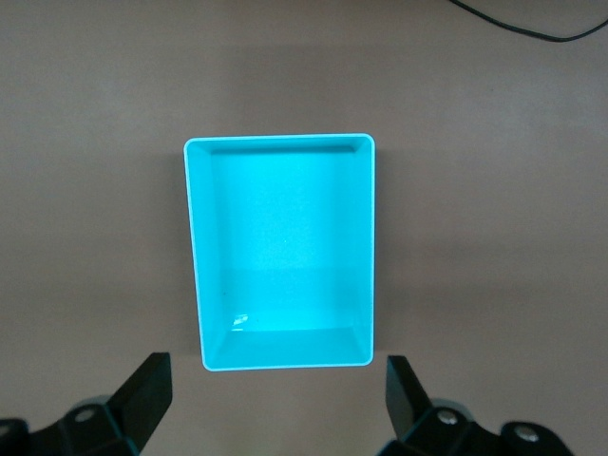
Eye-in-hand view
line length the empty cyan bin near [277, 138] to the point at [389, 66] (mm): 223
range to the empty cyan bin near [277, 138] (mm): 458
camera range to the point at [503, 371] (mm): 634
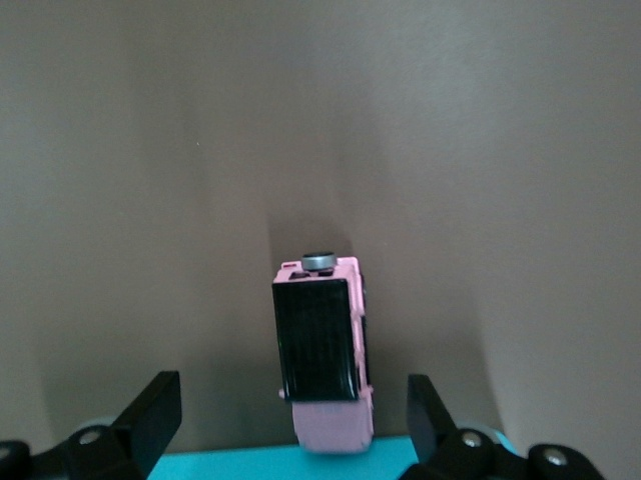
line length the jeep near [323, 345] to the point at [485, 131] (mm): 166
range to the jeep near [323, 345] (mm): 210
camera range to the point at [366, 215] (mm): 259
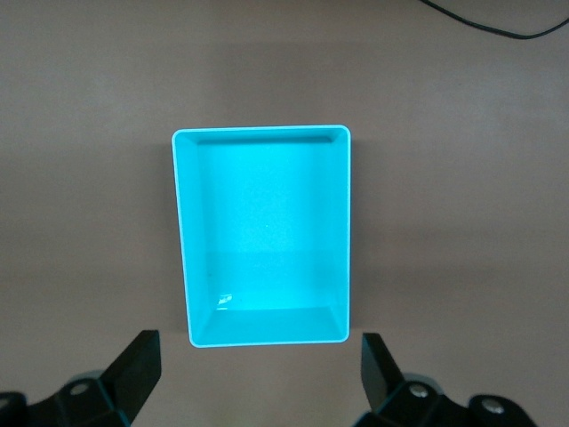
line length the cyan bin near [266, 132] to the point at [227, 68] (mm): 147
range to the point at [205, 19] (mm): 529
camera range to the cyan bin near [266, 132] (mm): 480
